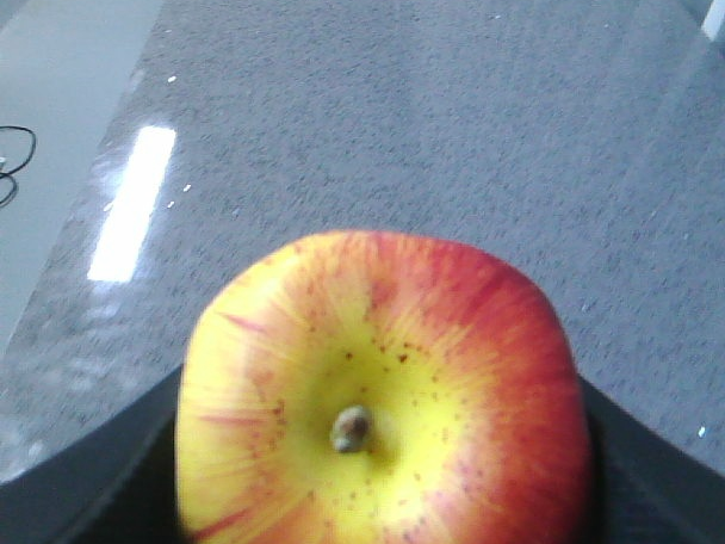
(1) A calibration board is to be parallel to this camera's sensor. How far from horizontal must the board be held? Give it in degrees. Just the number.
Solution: 40
